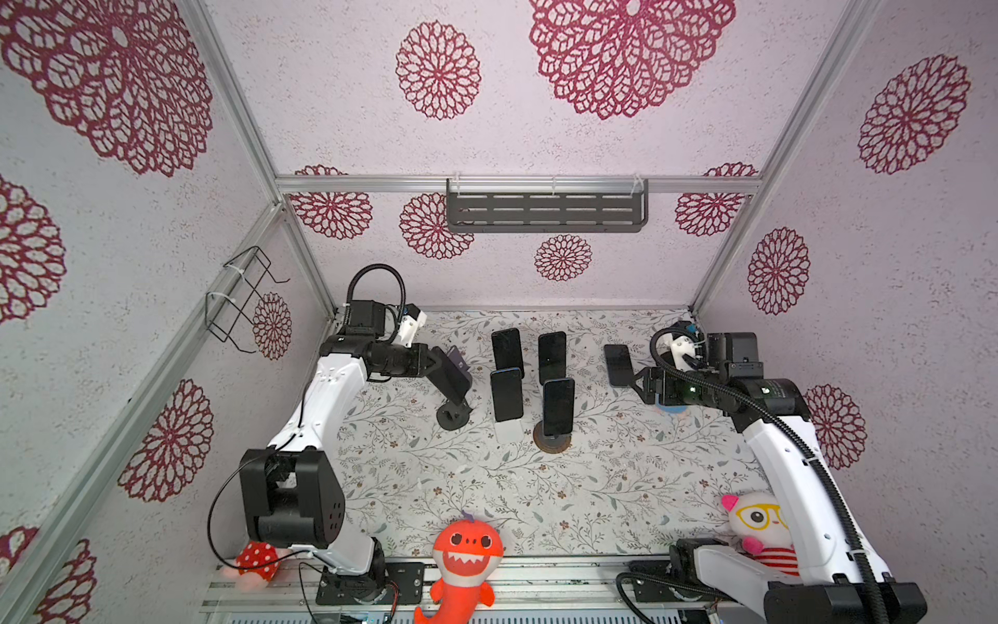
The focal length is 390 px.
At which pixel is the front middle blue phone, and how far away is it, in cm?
(507, 384), 88.0 cm
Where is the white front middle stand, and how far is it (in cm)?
(510, 432), 95.8 cm
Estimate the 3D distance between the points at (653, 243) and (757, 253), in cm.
26.0
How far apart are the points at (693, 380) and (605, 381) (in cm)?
43.7
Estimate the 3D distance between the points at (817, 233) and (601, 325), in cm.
55.2
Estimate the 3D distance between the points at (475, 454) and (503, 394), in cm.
16.4
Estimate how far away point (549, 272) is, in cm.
119.4
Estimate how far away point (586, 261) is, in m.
1.164
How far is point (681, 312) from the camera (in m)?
1.239
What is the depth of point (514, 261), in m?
1.149
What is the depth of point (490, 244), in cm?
111.3
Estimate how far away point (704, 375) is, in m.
0.622
